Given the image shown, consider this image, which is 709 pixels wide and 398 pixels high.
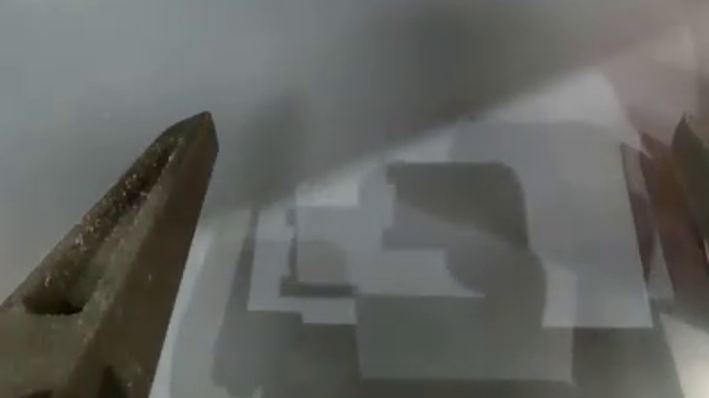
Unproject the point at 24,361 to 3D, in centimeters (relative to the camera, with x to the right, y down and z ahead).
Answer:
(-4.0, 2.0, 7.5)

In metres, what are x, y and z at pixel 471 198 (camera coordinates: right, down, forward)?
(0.031, 0.000, 0.155)

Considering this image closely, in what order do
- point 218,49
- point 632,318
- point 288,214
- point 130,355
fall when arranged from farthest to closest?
point 218,49 > point 288,214 > point 632,318 > point 130,355

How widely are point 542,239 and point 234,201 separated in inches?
3.32

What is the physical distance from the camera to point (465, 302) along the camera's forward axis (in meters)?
0.14

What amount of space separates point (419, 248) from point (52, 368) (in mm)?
94

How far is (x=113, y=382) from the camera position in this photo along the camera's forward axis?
0.08 metres

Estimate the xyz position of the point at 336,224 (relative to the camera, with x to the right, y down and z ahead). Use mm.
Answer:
(-4, 7, 158)

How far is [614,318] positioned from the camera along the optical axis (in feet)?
0.45

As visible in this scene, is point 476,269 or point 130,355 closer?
point 130,355

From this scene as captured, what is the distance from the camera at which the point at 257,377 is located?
0.478ft

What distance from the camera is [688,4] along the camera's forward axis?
0.546 ft

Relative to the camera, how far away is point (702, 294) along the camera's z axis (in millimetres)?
134

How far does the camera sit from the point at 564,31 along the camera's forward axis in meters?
0.17

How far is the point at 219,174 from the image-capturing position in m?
0.17

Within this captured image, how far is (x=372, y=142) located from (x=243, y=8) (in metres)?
0.07

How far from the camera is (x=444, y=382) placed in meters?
0.14

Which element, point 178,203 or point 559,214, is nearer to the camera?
point 178,203

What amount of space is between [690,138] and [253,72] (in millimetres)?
126

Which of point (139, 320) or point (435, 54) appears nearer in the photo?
point (139, 320)

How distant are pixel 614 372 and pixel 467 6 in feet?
0.38

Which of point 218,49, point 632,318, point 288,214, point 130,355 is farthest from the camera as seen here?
point 218,49

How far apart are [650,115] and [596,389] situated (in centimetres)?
7.5
